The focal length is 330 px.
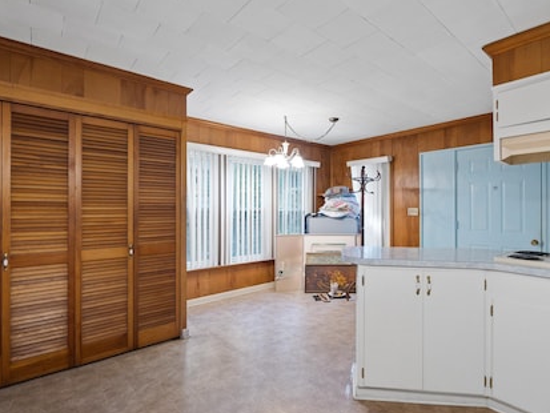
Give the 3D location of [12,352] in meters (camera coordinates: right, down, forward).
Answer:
(-1.90, 1.07, 2.80)

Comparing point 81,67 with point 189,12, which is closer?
point 189,12

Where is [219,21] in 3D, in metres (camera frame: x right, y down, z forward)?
(-0.35, -1.23, 2.24)

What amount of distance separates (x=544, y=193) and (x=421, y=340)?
265cm

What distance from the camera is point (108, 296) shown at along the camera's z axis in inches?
125

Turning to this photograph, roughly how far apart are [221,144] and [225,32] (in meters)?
2.74

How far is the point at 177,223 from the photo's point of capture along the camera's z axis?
3.57 m

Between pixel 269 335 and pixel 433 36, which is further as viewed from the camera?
pixel 269 335

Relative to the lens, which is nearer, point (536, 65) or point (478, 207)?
point (536, 65)

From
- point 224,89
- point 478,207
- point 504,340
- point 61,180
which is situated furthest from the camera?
point 478,207

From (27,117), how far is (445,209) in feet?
15.5

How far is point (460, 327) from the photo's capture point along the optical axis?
2.11 metres

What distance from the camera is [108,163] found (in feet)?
10.4

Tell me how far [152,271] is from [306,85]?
2.34 meters

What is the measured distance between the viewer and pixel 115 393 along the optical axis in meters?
2.61

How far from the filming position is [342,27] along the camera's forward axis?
217 centimetres

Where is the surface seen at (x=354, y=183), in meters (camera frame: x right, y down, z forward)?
(1.47, -0.42, 5.84)

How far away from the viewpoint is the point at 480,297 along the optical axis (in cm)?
207

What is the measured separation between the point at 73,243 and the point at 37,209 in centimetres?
36

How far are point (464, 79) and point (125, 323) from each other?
387 cm

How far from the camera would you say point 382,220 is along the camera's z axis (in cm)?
543

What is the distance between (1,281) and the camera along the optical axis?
2739 millimetres

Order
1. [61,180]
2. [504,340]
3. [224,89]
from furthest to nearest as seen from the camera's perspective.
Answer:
[224,89] > [61,180] > [504,340]
